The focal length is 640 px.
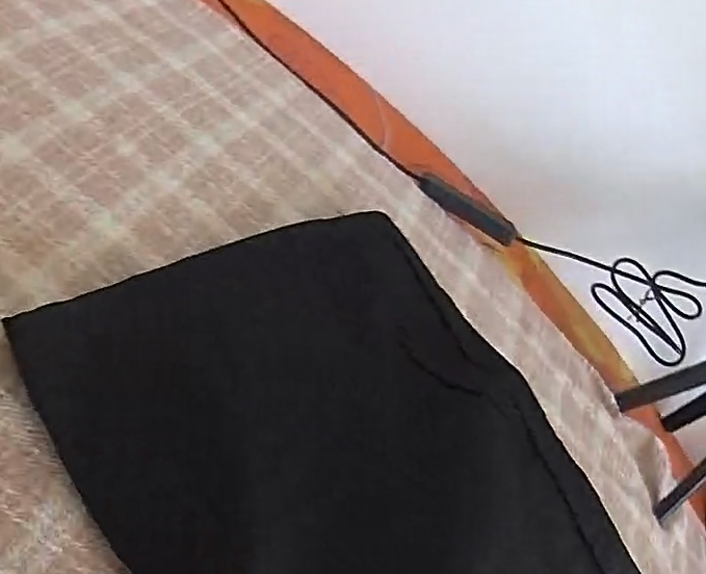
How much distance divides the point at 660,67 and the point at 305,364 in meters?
0.341

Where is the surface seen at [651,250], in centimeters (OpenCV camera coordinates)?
(23.1, -3.8, 45.9)

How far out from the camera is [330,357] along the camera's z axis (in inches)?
9.14

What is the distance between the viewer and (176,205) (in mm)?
238

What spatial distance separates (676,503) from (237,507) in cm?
35.4

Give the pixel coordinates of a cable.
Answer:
(644,286)

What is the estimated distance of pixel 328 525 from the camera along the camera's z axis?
188 mm

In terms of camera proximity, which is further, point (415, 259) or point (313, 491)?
point (415, 259)

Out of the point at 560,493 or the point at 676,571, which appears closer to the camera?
the point at 560,493

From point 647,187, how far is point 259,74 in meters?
0.284

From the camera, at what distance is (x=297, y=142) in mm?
326

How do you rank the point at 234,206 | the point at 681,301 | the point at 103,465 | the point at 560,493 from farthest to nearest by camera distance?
the point at 681,301 → the point at 560,493 → the point at 234,206 → the point at 103,465

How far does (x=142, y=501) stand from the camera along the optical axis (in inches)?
6.02

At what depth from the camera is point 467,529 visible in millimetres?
230

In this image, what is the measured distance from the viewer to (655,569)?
354 mm

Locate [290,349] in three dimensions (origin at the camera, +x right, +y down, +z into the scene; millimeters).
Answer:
(-22, 22, 222)

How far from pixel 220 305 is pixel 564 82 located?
323 millimetres

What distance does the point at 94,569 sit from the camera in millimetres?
138
